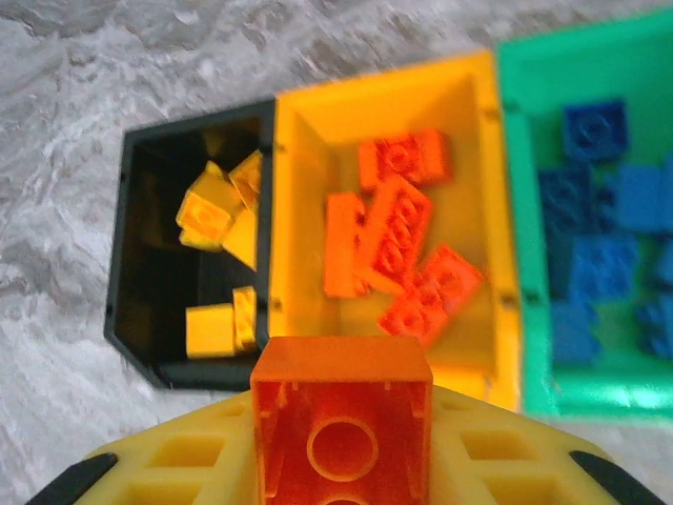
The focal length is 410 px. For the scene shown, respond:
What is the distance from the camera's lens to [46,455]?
36.2 centimetres

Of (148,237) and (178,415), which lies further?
(178,415)

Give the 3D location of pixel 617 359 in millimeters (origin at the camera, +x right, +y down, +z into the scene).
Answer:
(148, 56, 214)

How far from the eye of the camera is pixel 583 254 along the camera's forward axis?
0.646ft

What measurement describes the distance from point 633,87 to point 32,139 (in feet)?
1.803

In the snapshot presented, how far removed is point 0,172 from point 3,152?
2.4 centimetres

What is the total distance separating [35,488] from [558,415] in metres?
0.428

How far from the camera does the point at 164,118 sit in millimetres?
382

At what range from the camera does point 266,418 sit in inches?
2.77

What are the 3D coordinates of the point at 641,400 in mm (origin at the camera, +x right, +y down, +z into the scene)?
(138, 67, 184)

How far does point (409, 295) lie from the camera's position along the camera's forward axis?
0.809 feet

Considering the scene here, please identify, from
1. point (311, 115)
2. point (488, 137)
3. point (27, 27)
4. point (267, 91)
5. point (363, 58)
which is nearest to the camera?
point (488, 137)

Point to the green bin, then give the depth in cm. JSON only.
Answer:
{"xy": [523, 210], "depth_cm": 18.1}

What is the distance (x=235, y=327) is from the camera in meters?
0.277

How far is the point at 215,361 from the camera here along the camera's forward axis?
0.271 m

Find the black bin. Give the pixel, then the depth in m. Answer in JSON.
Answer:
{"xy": [119, 263], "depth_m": 0.264}

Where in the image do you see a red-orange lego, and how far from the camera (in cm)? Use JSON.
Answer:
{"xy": [342, 421], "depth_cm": 7.1}

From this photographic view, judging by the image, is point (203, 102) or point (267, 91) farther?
point (203, 102)

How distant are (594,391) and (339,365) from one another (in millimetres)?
170

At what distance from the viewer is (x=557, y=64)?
7.78 inches
